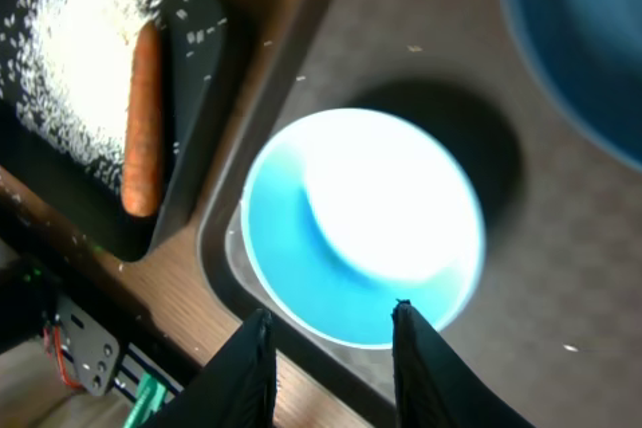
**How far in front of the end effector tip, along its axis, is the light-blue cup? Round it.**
About 15 cm, forward only.

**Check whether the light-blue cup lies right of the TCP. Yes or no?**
yes

